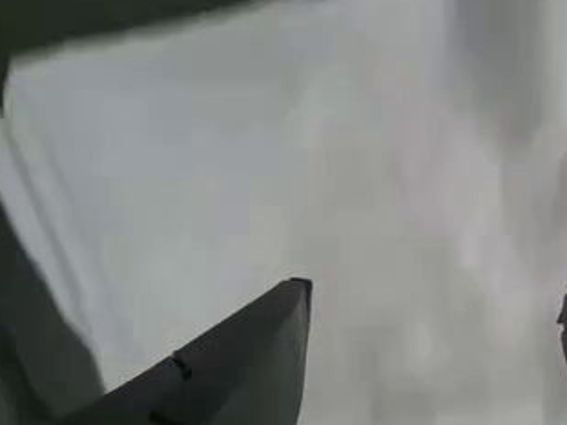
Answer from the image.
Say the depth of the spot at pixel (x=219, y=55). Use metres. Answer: 0.138
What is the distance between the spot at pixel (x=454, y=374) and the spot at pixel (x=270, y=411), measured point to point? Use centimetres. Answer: 8.7
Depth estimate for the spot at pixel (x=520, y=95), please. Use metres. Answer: 0.128
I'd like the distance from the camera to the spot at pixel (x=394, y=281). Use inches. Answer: 5.8
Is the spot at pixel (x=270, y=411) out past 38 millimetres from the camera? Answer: yes
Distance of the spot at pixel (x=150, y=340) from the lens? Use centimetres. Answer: 16.1
